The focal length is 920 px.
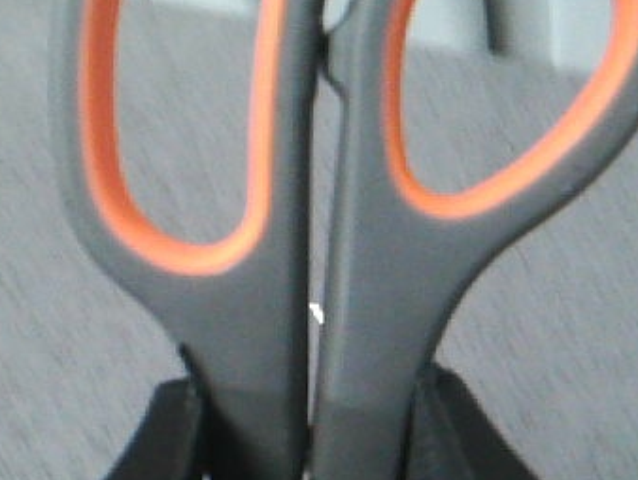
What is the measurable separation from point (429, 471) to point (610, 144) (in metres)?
0.04

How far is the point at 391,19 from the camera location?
101 millimetres

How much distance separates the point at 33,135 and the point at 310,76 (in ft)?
1.66

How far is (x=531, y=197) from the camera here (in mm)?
103

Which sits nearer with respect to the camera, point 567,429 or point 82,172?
point 82,172

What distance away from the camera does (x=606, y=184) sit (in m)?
0.45

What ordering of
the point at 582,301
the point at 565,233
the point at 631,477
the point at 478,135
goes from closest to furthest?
the point at 631,477
the point at 582,301
the point at 565,233
the point at 478,135

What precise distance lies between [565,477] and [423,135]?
0.718ft

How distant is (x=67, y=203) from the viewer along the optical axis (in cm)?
11.0

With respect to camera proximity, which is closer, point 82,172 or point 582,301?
point 82,172

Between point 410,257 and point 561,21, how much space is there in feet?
1.44

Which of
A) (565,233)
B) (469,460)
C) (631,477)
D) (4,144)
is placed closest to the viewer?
(469,460)

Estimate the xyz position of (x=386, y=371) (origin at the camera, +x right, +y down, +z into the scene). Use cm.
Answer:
(0.8, 1.5, 10.6)

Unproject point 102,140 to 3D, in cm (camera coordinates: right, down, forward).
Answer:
(-2.5, -1.2, 10.8)

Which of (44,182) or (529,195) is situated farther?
(44,182)

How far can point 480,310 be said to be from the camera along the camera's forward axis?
40.9 cm

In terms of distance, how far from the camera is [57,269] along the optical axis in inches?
18.90

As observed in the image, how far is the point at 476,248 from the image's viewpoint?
104 mm

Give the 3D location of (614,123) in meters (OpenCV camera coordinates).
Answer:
(0.032, -0.013, 0.102)

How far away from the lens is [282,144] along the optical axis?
10.5 cm

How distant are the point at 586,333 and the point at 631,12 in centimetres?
30.7

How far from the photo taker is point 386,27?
101 millimetres
